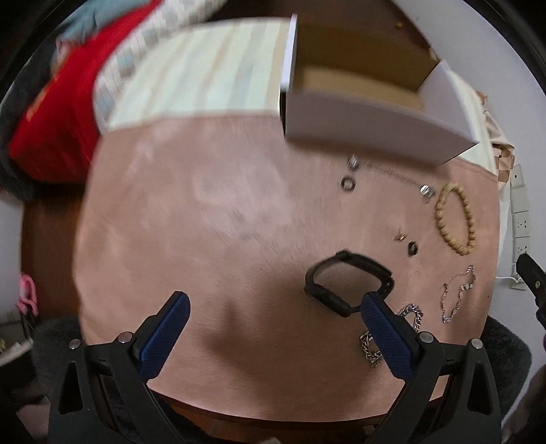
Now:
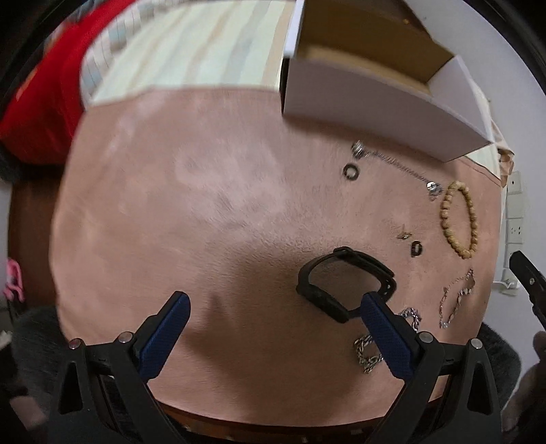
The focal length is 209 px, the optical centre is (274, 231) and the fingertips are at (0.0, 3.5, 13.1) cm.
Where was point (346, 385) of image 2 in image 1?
[354, 380]
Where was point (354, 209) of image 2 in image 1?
[353, 216]
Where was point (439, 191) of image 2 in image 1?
[432, 194]
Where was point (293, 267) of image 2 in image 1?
[300, 270]
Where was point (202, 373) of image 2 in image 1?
[219, 372]
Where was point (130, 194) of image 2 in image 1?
[152, 212]
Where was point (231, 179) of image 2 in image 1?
[243, 196]
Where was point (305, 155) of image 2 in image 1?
[306, 172]
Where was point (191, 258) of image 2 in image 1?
[210, 267]
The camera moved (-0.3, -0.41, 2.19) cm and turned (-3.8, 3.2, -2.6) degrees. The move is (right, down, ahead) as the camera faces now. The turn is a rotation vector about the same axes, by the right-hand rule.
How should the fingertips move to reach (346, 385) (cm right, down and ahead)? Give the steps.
Same point in image 1: (354, 380)
Lens distortion: significant, but it mostly cancels in the depth
Without the rotation = (354, 380) rotated by (3.8, -3.2, 2.6) degrees = (332, 361)
Shift in y = 361 - 385 = -24 px
Pixels from centre = 361 - 231 = 130 px
Depth = (focal length * move down - pixels from centre * move ahead) / shift = (209 * (-0.41) - 130 * 2.19) / (-24) = (-85.69 - 284.7) / (-24) = -370.39 / (-24) = 15.4 cm
Right of the camera ≈ 7.0 cm
Down from the camera ≈ 14.9 cm
From the fingertips = (right, down, depth) - fingertips = (7.0, 14.9, 15.4) - (0.0, 3.5, 13.1) = (7.0, 11.4, 2.3) cm
Would closing now pinch that exact spot? no
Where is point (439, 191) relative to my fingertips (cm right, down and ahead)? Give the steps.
Same point in image 1: (432, 194)
Lens distortion: too large to triangulate
Estimated depth ≈ 15.3 cm
Right of the camera ≈ 15.8 cm
Down from the camera ≈ -3.8 cm
From the fingertips = (right, down, depth) - fingertips = (15.8, -3.8, 15.3) - (0.0, 3.5, 13.1) = (15.8, -7.3, 2.2) cm
Would closing now pinch that exact spot? no
